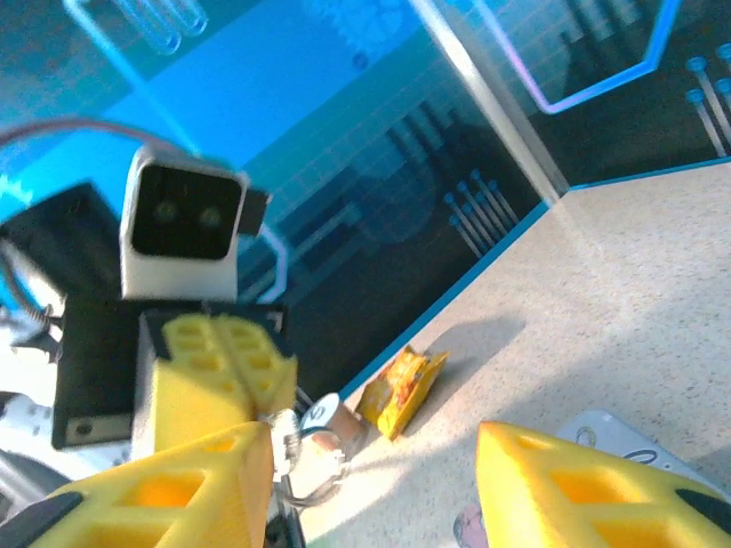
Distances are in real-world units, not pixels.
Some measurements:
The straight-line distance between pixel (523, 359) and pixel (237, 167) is 54 cm.
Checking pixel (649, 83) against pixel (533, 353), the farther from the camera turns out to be pixel (649, 83).
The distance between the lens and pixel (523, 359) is 52 cm.
